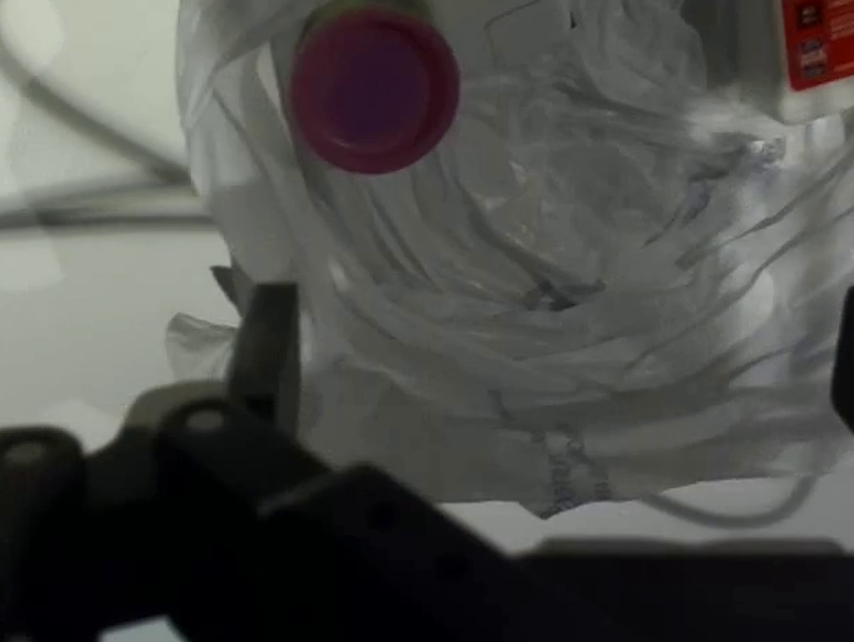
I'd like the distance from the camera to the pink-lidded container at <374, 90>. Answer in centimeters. About 29.4 cm.
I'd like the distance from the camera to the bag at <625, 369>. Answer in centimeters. About 37.2 cm.
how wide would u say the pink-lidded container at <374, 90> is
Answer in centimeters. 5.1 cm
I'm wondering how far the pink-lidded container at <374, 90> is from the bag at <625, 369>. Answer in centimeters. My estimate is 15.4 cm.
